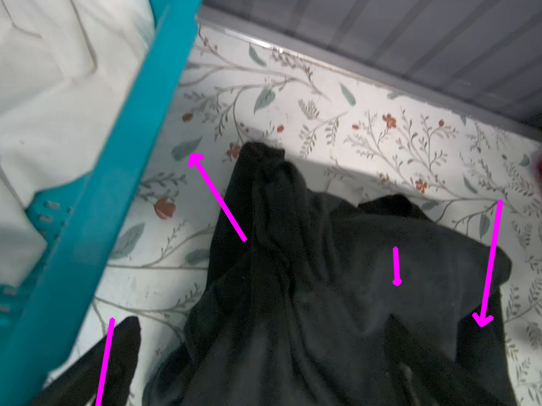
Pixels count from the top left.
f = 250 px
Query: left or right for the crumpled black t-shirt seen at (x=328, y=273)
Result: right
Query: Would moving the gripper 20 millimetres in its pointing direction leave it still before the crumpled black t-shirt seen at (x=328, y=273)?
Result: yes
